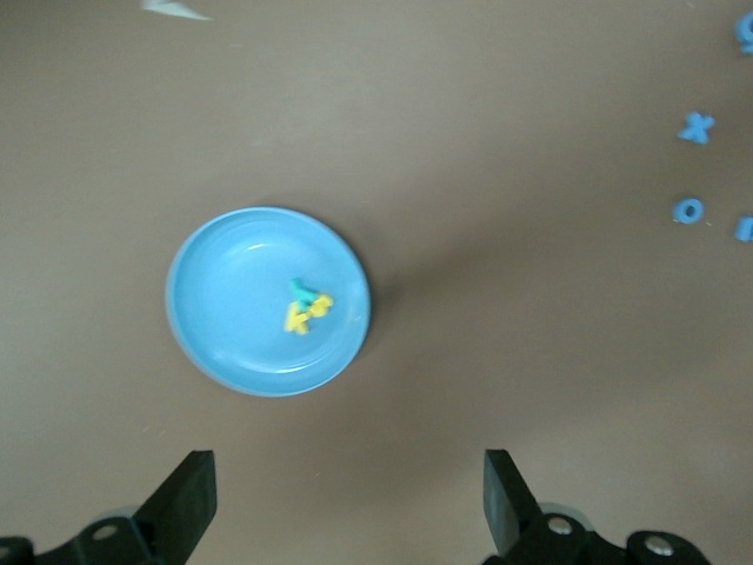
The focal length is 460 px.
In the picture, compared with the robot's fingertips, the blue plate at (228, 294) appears higher.
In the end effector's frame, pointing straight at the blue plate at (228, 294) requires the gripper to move up.
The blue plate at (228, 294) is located 34 cm from the end effector's fingertips.
